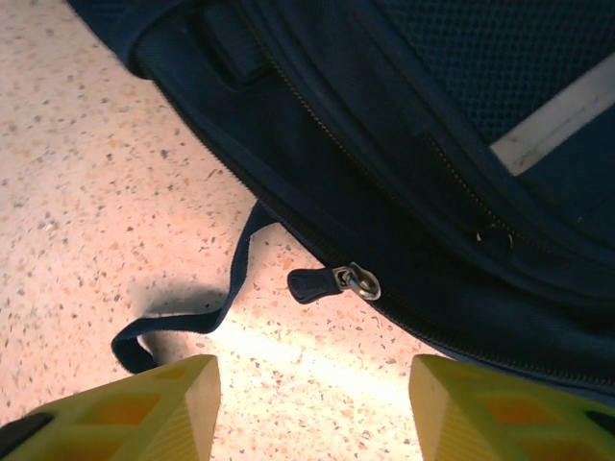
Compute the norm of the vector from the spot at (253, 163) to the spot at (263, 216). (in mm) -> Roughly 46mm
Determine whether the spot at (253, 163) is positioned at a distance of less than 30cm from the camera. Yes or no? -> Yes
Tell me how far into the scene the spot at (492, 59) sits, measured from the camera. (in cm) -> Roughly 8.6cm
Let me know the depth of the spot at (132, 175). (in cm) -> Roughly 17.8cm
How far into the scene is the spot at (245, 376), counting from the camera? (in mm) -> Roughly 179mm
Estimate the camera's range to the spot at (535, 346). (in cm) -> Roughly 11.0cm
